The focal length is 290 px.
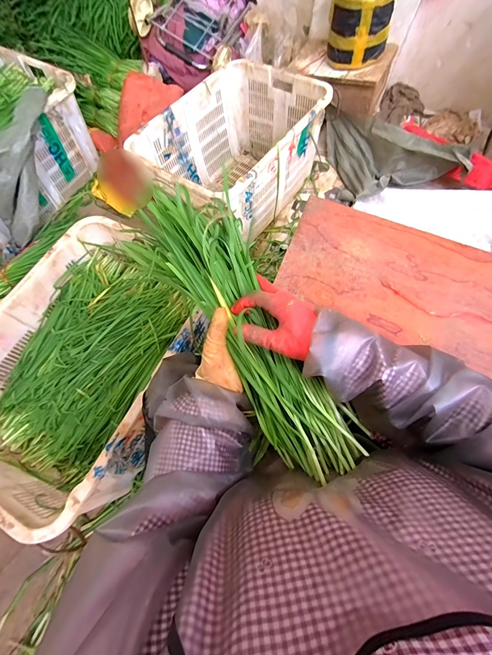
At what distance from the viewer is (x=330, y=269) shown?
2.361 feet

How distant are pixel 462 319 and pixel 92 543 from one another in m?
0.796

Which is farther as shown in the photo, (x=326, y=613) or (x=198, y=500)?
(x=198, y=500)

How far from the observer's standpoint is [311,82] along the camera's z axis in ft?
3.584

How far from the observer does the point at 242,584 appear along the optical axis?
0.210m

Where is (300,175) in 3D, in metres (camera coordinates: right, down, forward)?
(0.231, -0.649, 1.241)

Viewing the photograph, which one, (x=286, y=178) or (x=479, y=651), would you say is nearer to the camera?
(x=479, y=651)

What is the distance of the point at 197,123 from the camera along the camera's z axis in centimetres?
120.3

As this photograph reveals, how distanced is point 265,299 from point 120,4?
6.618 ft

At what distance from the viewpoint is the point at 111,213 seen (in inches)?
51.30

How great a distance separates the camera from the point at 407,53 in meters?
1.436

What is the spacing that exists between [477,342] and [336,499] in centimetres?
60.0

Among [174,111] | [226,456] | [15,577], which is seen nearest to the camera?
[226,456]

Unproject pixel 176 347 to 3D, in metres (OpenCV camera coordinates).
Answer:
(-0.155, 0.044, 0.645)

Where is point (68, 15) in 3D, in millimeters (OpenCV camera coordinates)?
(-878, -1546, 1442)

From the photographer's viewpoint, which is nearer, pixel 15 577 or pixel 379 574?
pixel 379 574

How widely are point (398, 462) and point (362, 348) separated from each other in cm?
12.9

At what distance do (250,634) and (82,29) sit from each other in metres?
2.267

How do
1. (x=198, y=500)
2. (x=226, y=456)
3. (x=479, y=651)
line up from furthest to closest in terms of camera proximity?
(x=226, y=456) → (x=198, y=500) → (x=479, y=651)

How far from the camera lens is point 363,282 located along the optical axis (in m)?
0.708

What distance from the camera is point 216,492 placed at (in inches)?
13.68

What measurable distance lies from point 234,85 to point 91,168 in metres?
0.735

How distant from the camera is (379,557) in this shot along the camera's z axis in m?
0.200
